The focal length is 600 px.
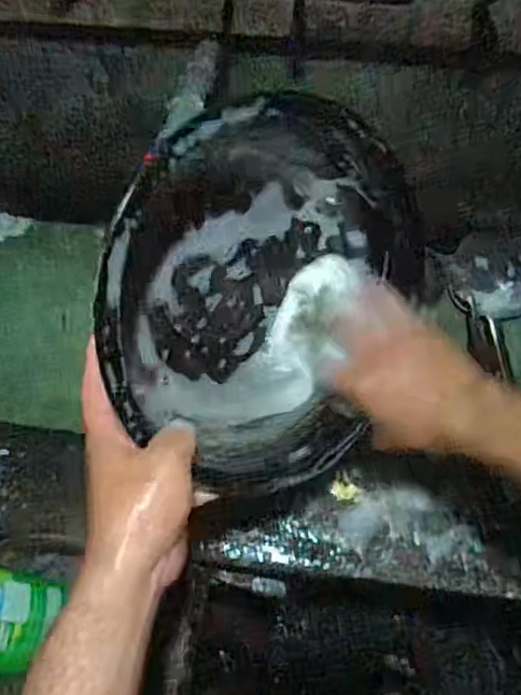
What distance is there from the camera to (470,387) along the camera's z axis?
0.439 metres

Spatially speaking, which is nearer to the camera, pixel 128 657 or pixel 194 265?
pixel 128 657

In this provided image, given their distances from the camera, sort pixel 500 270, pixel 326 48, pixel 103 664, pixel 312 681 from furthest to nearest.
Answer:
pixel 500 270, pixel 312 681, pixel 326 48, pixel 103 664

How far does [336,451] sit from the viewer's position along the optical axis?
48.8 cm

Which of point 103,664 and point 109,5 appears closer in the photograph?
point 103,664

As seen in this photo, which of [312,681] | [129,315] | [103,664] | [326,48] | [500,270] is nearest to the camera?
[103,664]

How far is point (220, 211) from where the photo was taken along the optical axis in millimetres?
495

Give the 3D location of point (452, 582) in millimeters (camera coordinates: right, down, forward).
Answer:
(206, 251, 658)

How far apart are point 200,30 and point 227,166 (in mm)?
233

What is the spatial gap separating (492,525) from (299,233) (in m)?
0.392

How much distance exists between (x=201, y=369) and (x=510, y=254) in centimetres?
66.2

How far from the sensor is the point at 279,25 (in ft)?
1.988

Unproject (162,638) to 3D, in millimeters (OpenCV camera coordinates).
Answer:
(-115, 339, 720)

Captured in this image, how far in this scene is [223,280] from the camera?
516mm

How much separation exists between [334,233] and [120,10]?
34.0cm

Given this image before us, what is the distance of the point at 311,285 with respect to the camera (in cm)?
55.0

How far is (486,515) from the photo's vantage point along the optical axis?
0.674 metres

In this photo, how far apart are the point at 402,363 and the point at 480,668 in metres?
0.425

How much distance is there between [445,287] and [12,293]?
741mm

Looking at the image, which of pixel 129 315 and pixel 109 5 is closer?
pixel 129 315

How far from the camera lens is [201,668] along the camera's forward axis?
718mm

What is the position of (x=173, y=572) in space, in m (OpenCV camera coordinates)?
(-0.053, 0.137, 0.373)

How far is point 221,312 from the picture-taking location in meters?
0.521
